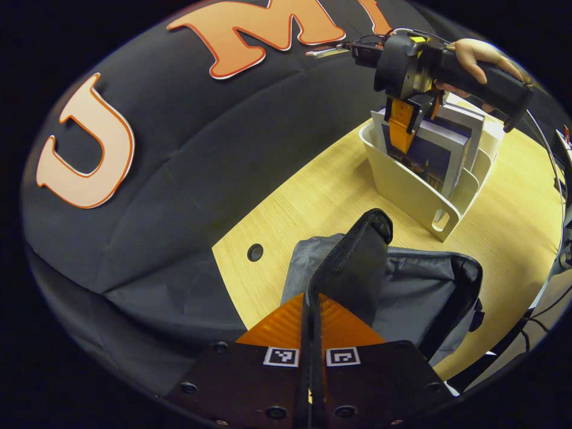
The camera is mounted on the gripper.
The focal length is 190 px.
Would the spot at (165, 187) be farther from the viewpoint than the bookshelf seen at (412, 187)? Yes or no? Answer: yes
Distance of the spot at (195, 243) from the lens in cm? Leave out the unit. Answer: 57.1
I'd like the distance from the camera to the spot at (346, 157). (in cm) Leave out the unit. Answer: 53.3
